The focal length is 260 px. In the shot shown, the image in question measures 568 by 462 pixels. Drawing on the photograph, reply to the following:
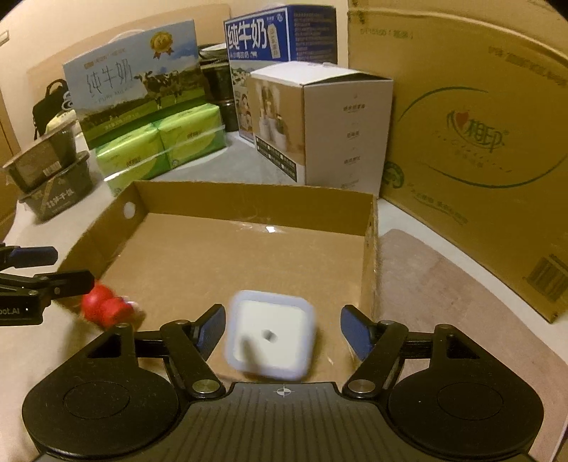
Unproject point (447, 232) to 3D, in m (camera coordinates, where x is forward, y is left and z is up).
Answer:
(0.296, -0.212, 0.018)

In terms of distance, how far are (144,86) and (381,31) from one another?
0.424 metres

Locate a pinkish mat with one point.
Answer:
[444, 284]

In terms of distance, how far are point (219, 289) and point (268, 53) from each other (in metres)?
0.352

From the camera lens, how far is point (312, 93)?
21.7 centimetres

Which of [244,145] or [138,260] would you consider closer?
[138,260]

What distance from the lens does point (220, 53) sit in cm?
104.1

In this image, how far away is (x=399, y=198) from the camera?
345 mm

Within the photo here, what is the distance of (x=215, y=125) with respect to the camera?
0.480 meters

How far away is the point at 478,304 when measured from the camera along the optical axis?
0.233 metres

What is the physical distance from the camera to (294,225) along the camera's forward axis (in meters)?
0.327

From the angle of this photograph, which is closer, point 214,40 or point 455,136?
point 455,136

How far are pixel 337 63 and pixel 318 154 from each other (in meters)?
0.211

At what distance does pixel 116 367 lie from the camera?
57 mm

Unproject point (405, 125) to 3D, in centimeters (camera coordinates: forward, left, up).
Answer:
(27.6, -14.8, 14.7)

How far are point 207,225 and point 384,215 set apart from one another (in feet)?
0.790

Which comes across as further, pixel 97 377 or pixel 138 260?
pixel 138 260

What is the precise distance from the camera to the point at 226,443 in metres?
0.039

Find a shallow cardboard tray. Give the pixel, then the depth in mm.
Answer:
(249, 199), 315 mm
